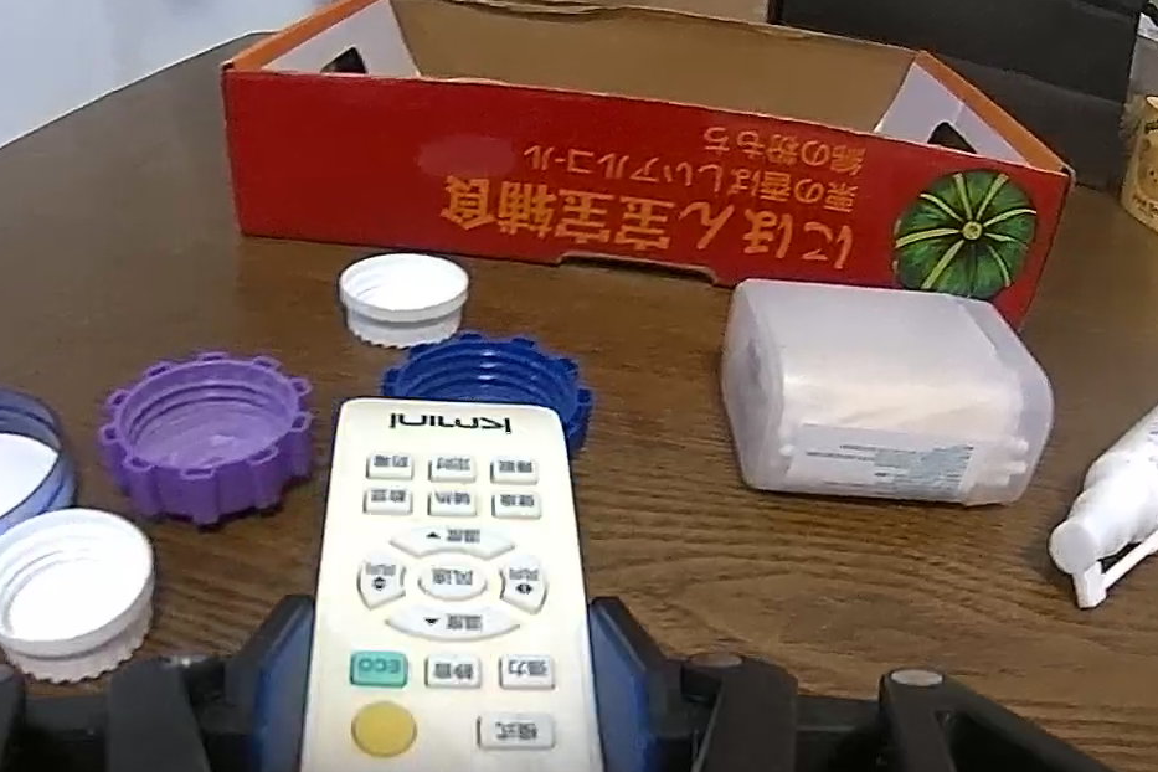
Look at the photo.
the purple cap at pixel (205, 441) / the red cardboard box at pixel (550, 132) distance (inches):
6.5
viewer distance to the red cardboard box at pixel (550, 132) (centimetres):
31.1
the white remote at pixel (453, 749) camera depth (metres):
0.119
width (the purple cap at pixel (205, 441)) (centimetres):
5.1
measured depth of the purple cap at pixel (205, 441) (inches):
8.9
